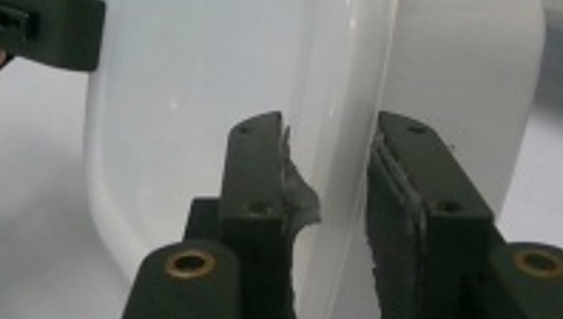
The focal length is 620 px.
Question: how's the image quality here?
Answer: Low-res and a bit soft

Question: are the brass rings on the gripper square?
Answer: No, the brass-coloured rings are round.

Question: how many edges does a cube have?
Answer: A cube has 12 edges.

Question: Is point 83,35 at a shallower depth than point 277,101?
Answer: no

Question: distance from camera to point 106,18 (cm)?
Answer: 20.2 centimetres, roughly.

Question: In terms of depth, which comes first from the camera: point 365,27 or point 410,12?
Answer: Point 365,27, by the look of it.

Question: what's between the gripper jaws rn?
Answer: The edge of a white, smooth-sided container is between the jaws.

